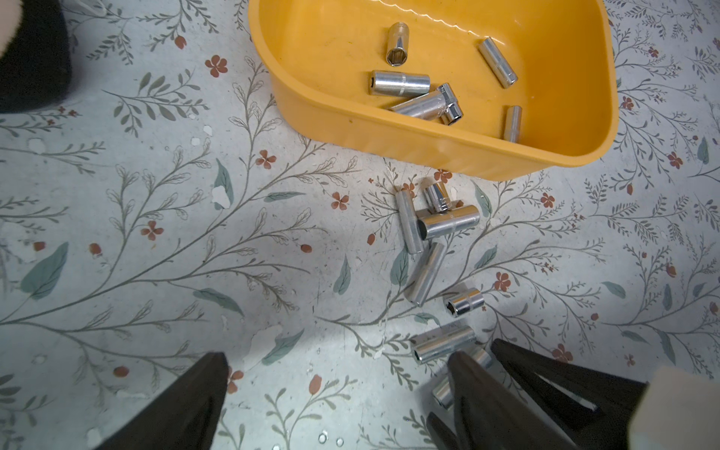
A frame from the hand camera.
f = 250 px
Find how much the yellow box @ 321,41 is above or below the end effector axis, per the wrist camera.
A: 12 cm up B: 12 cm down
A
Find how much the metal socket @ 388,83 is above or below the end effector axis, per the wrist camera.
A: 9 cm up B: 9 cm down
A
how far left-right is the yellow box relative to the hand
2 cm left.
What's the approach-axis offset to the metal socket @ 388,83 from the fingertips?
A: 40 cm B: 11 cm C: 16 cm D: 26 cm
C
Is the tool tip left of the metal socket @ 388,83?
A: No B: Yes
B
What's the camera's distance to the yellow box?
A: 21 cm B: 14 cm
A
